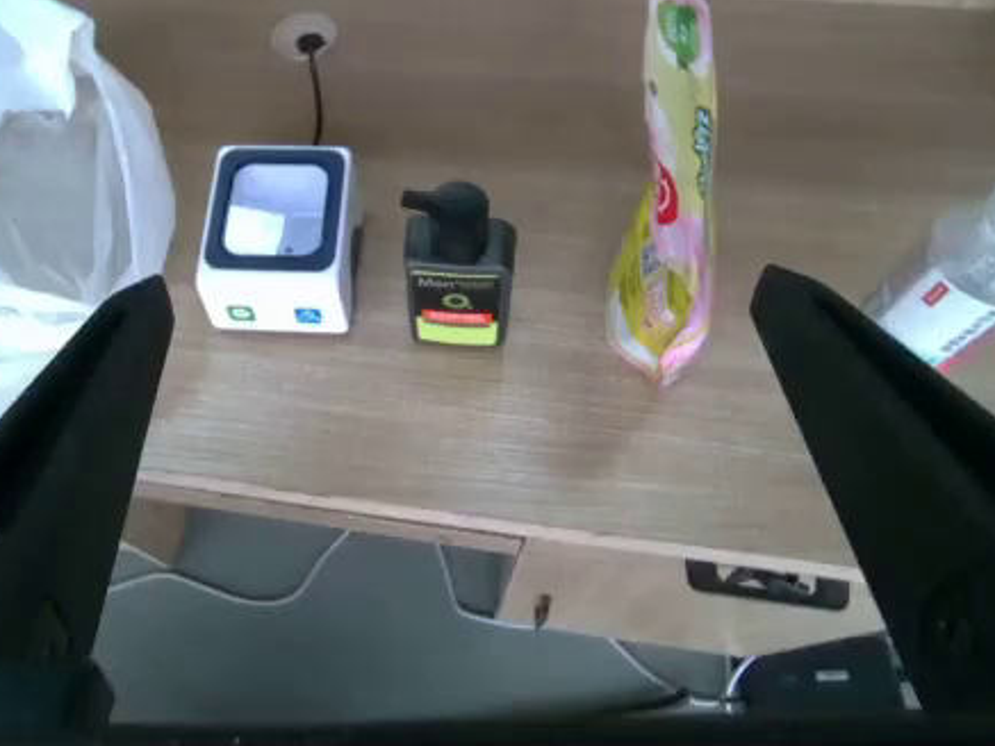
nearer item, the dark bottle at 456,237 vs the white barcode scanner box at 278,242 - the dark bottle
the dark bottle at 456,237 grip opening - 6.0 cm
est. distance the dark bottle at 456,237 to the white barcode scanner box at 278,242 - 13.3 cm
